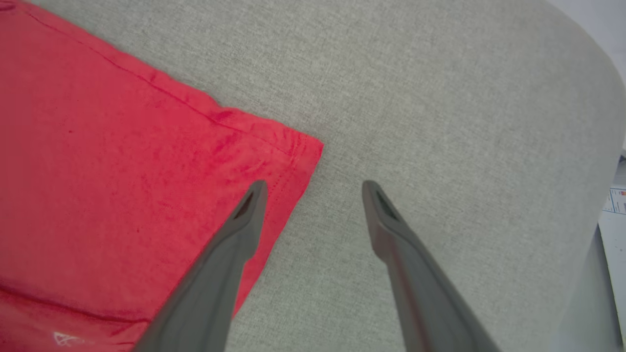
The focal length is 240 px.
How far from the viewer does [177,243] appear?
14.5 centimetres

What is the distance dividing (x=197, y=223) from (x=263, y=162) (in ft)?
0.181

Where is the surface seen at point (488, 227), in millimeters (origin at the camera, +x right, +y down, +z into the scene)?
(134, 41, 176)

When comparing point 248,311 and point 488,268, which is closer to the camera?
point 248,311

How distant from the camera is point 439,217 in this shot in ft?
0.554

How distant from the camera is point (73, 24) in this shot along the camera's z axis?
13.5 centimetres

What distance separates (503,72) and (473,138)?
0.060 metres

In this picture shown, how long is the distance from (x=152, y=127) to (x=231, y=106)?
48 mm

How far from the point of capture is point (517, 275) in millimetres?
183

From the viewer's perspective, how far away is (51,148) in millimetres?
135

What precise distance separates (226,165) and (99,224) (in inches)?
3.31

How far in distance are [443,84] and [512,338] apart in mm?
210

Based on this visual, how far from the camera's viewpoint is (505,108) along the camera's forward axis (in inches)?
6.95

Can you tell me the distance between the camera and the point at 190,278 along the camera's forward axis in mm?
62

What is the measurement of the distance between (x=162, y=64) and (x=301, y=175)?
0.353 ft

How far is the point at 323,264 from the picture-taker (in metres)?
0.159

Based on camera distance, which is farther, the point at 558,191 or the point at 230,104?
the point at 558,191

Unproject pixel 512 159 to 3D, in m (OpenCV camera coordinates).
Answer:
(0.155, -0.011, 0.178)

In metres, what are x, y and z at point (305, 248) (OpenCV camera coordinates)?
(-0.004, 0.050, 0.157)

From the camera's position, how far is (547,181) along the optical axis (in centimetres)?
18.5
